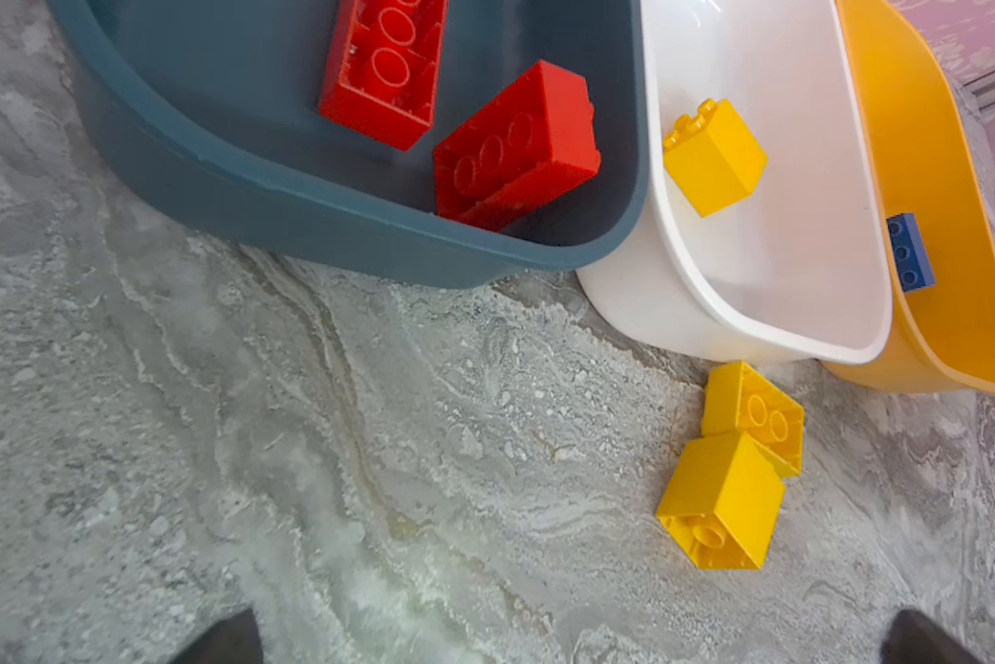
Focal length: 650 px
Is the white tub at <754, 283> most distant from the left or right edge of the photo?
Left
If a vertical line through the gripper splits the frame and I delete the piece lacking the yellow lego at <716, 160>, is it the left or right piece that gets deleted?
Left
Which side of centre, left or right, is the only one the part of the white tub at <754, 283> is absent from?
Left
